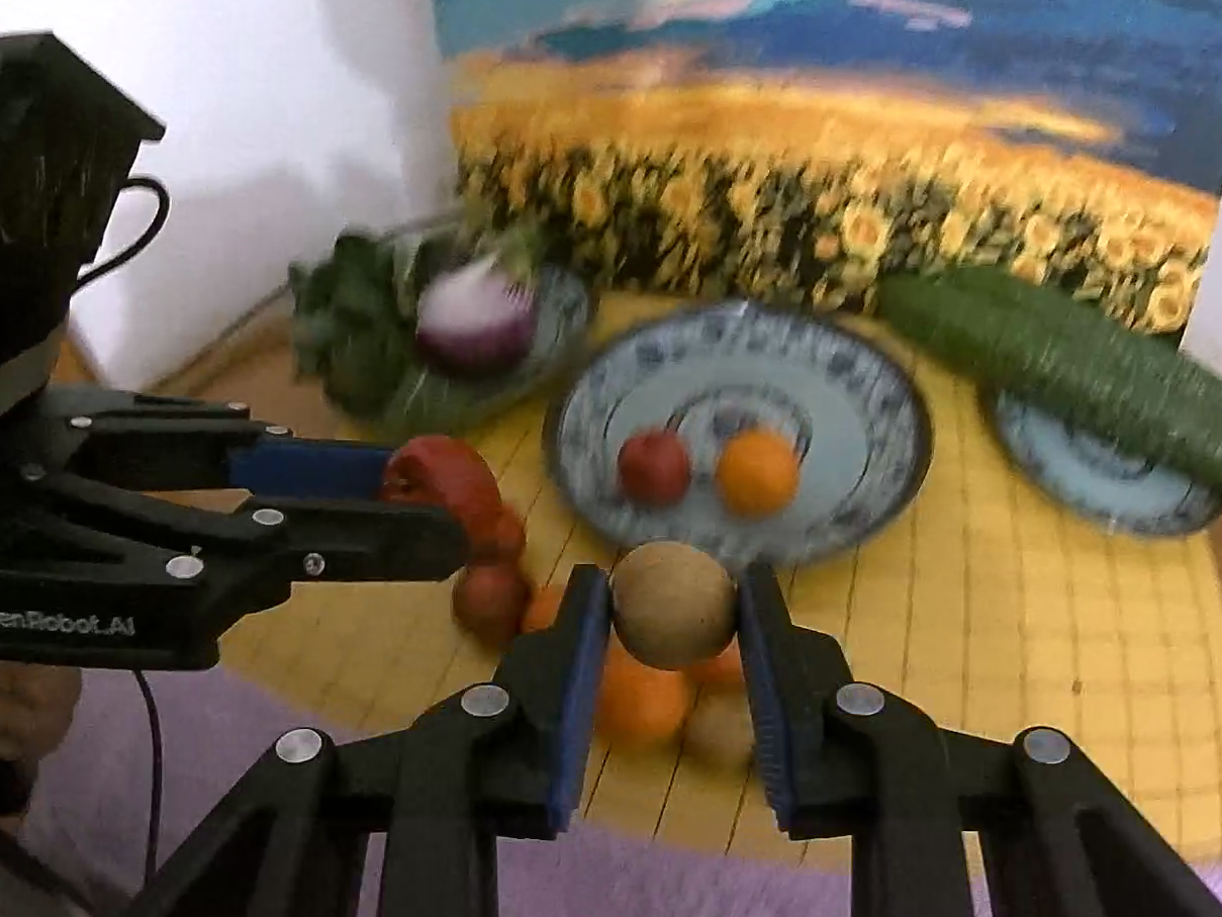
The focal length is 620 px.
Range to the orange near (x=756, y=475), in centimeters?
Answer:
Somewhere near 23.9 cm.
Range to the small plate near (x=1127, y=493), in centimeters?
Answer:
Somewhere near 23.9 cm.
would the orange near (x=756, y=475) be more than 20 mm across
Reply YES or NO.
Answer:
YES
